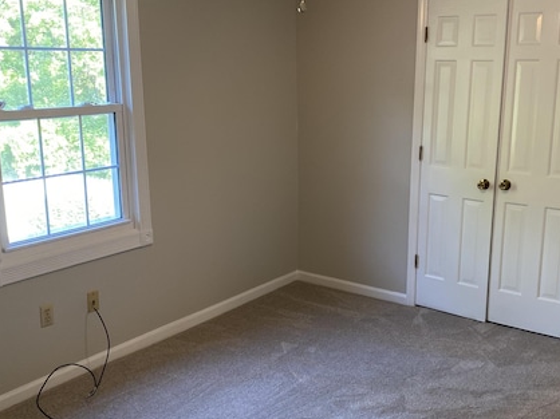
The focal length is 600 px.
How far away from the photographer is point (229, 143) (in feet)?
13.0

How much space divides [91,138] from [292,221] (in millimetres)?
1768

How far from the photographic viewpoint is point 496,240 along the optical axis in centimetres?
368

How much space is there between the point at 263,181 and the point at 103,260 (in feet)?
4.36

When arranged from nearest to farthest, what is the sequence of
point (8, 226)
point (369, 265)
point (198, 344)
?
1. point (8, 226)
2. point (198, 344)
3. point (369, 265)

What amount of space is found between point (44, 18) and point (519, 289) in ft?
9.91

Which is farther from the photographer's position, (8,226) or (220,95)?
(220,95)

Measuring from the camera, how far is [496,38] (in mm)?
3443

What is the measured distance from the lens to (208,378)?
3245 millimetres

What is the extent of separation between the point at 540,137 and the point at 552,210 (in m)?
0.44

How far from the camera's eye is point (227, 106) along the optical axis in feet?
12.8

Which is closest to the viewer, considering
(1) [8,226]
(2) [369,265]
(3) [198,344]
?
(1) [8,226]

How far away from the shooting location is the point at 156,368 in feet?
11.0

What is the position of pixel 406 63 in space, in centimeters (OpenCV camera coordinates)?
(82, -94, 384)

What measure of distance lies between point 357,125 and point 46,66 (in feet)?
6.54

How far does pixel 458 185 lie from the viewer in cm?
376

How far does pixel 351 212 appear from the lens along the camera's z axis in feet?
14.2

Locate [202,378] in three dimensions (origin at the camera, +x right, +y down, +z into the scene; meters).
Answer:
(-0.40, 0.89, 3.25)

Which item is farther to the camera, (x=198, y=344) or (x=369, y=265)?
(x=369, y=265)

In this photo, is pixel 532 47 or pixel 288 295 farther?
pixel 288 295

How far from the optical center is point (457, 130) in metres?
3.70

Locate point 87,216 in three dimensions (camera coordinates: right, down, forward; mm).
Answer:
(-1013, 36, 3326)

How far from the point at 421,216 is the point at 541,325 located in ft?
3.35
